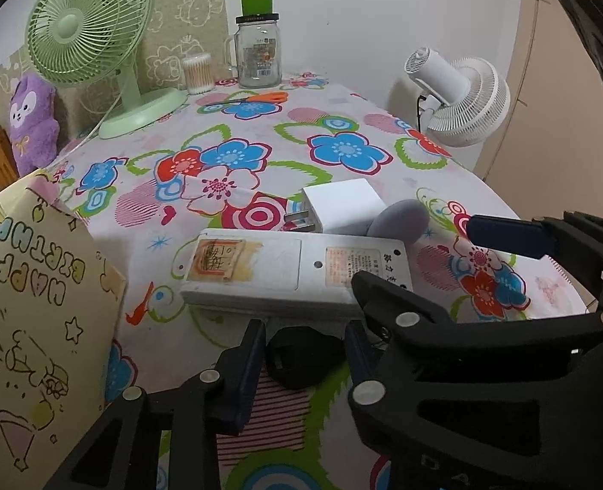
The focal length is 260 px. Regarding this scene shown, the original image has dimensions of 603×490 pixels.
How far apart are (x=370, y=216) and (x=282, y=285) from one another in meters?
0.07

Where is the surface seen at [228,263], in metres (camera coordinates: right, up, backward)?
(-0.037, -0.009, -0.131)

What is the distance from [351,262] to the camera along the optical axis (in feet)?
0.44

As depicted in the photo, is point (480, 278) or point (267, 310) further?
point (480, 278)

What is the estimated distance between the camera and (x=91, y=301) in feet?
0.34

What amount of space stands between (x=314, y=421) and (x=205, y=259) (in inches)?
3.84

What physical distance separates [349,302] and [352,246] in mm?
34

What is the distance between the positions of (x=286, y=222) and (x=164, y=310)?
98 mm

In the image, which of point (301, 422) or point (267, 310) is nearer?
point (301, 422)

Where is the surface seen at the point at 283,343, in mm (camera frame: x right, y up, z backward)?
(-9, -47, -119)

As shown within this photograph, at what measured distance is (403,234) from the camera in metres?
0.15

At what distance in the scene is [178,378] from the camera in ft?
0.36

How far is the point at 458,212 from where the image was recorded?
18.9 centimetres

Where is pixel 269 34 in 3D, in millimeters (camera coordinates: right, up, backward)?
(-52, 348, -329)

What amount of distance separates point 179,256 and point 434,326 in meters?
0.15

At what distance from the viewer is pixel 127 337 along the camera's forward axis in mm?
122

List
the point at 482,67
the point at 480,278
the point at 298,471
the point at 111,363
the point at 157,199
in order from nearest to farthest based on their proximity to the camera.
the point at 298,471 → the point at 111,363 → the point at 480,278 → the point at 157,199 → the point at 482,67

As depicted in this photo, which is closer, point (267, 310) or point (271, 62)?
point (267, 310)

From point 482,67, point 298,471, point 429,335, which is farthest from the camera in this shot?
point 482,67

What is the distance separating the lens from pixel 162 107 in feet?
1.11

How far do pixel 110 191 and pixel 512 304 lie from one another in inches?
14.24

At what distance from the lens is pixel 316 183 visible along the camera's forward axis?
0.21 meters

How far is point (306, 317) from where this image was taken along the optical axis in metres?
0.13
